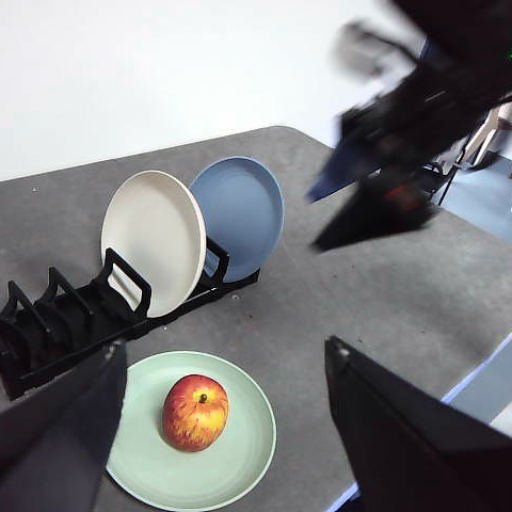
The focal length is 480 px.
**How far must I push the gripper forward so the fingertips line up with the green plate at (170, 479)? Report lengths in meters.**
0.28 meters

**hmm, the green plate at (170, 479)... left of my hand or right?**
left

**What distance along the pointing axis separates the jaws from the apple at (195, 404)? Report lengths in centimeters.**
31 centimeters

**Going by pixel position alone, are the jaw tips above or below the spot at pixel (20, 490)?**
above

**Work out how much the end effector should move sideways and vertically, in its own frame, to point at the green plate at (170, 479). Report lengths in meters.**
left by 0.06 meters, down by 0.32 meters

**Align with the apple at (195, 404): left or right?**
left

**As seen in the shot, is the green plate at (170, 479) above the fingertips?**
no

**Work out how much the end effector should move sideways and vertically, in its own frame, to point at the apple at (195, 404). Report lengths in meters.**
left by 0.03 meters, down by 0.25 meters

